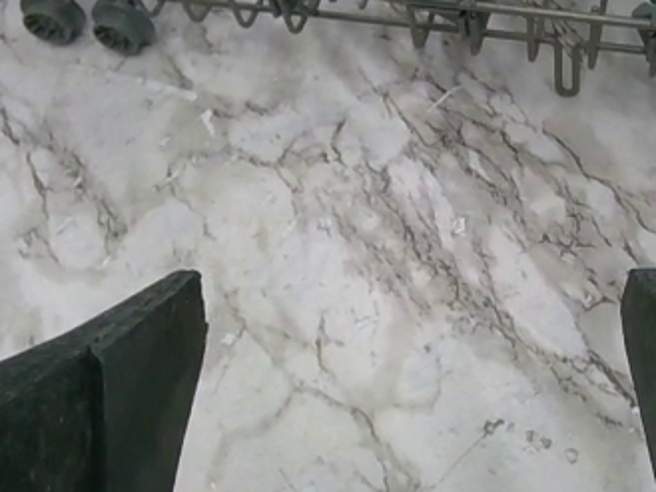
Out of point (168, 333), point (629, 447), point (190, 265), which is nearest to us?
point (168, 333)

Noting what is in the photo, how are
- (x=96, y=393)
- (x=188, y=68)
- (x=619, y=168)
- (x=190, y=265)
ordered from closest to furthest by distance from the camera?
1. (x=96, y=393)
2. (x=619, y=168)
3. (x=190, y=265)
4. (x=188, y=68)

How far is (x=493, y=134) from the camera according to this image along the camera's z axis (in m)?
0.405

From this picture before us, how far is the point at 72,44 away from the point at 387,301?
0.263 metres

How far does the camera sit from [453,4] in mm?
342

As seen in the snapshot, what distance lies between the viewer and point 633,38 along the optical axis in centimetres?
41.1

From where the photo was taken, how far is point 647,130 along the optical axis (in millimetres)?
386

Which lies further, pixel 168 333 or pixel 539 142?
pixel 539 142

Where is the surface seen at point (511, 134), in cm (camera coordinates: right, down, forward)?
(9.6, -5.9, 40.2)

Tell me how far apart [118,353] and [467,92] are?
336 millimetres

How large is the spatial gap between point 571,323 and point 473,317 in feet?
0.149

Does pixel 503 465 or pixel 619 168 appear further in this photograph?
pixel 619 168

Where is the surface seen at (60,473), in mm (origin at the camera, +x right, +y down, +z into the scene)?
(-31, 27, 100)

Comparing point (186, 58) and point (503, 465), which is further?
point (186, 58)

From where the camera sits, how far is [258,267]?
402 millimetres

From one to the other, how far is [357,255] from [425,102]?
0.315 ft

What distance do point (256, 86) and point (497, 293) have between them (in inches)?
7.31

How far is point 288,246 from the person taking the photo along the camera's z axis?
40.4cm

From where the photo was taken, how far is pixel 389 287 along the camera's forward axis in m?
0.381

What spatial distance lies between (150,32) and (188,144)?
0.258 feet

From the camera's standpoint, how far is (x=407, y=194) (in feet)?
1.315

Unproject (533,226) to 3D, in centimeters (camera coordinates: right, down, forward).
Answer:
(10.1, -1.0, 37.8)

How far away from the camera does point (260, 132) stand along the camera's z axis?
0.438m
